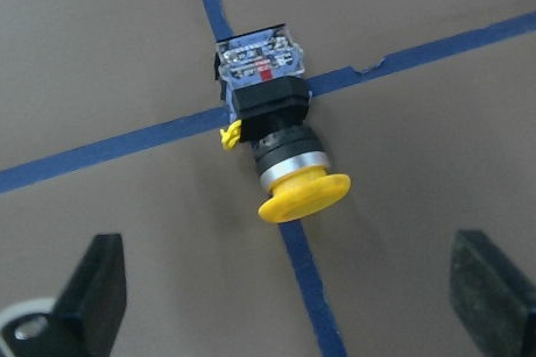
Am I, at my fingertips, closer than 4 inches to the button seen at <273, 137>? Yes or no? Answer: Yes
